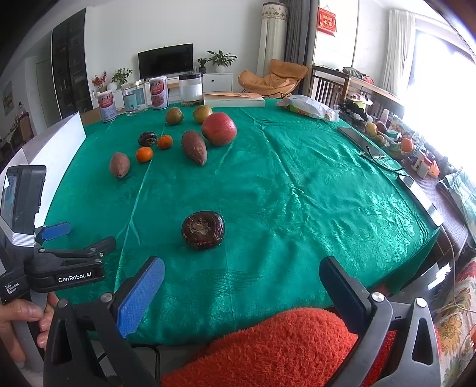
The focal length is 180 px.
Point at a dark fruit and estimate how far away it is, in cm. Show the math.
Pixel: (203, 229)
Edge pixels: (181, 233), (224, 227)
Apparent size = √((224 - 181)² + (233 - 227)²) = 43 px
Real size ≈ 4.5 cm
Depth = focal length · real size / apparent size = 180 · 4.5 / 43 = 18.8 cm
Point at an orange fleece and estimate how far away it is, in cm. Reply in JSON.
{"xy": [277, 342], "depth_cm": 10.0}
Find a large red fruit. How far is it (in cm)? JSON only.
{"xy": [219, 128], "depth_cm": 30.7}
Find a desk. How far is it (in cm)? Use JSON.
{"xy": [327, 190], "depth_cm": 26.9}
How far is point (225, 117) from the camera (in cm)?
31.0
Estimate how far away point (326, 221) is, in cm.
22.4
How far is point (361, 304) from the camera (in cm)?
6.1
